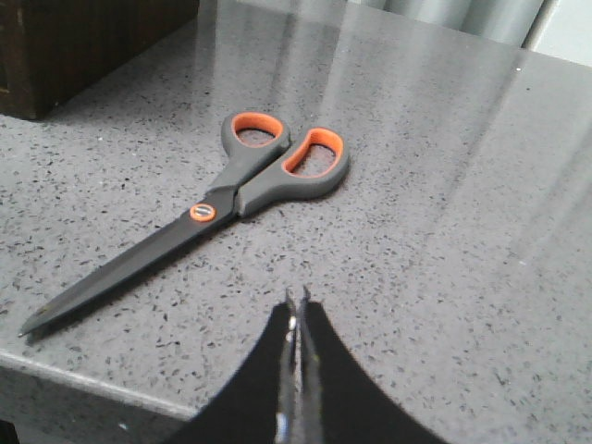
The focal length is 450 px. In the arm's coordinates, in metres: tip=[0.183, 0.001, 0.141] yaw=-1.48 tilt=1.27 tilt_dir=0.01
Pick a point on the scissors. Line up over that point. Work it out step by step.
Scissors: pixel (243, 191)
Spot straight below the gripper: (263, 431)
Gap right in the image ≈ -0.018 m
Gap up in the image ≈ 0.119 m
Image right, in the arm's axes = (cos(yaw), sin(yaw)) = (cos(-1.48), sin(-1.48)) = (0.091, -0.996)
Image up, in the arm's axes = (-sin(yaw), cos(yaw)) = (0.996, 0.091)
Move = gap right × image right + gap up × image up = -0.018 × (0.091, -0.996) + 0.119 × (0.996, 0.091) = (0.117, 0.029) m
Goal = tip + move = (0.183, 0.001) + (0.117, 0.029) = (0.300, 0.030) m
Distance to move = √(0.117² + 0.029²) = 0.121 m
Lined up to begin with (within 0.02 m)? 0.121 ≥ 0.02, so no
